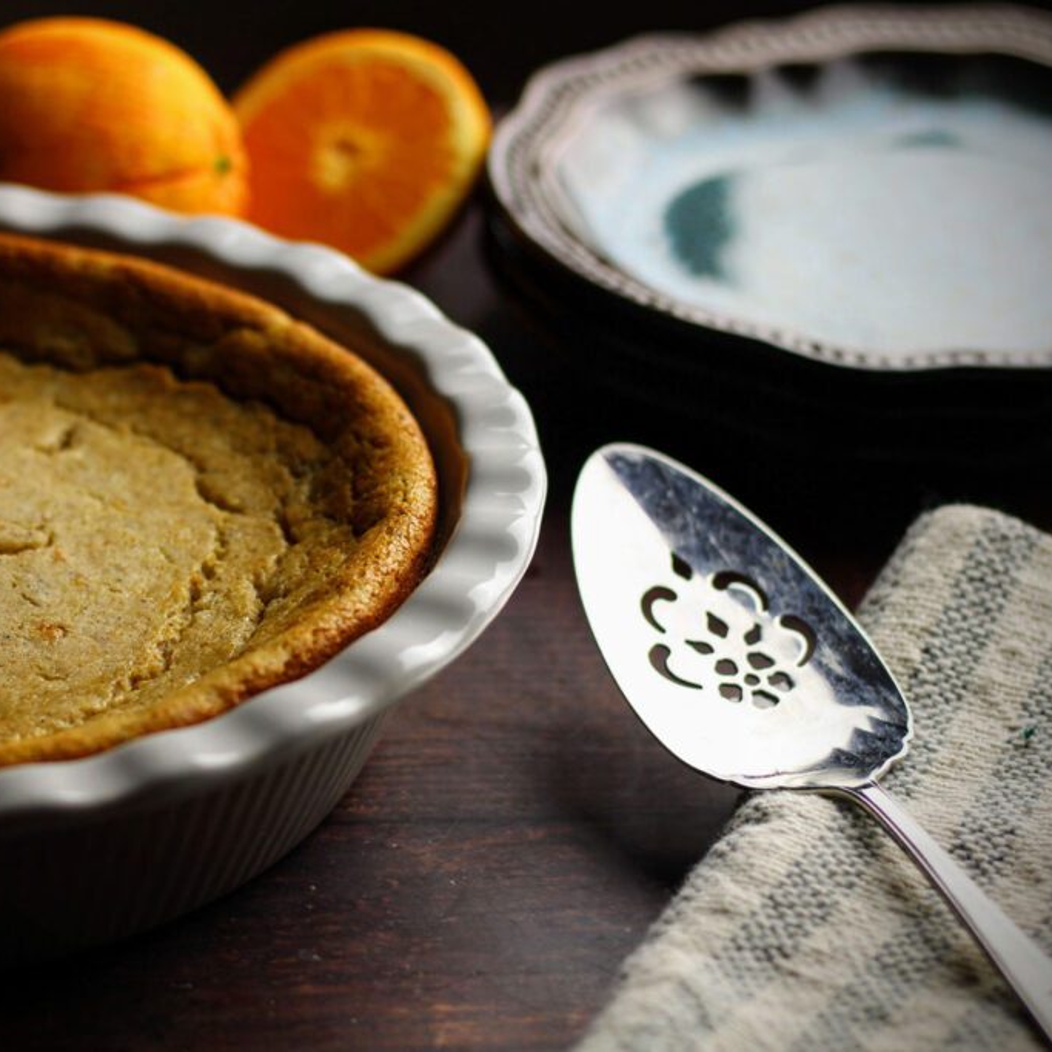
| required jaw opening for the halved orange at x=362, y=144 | 6.3 centimetres. |
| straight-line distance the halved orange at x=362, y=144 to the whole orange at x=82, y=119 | 8.0 centimetres. |
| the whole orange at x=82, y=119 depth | 60.5 centimetres. |
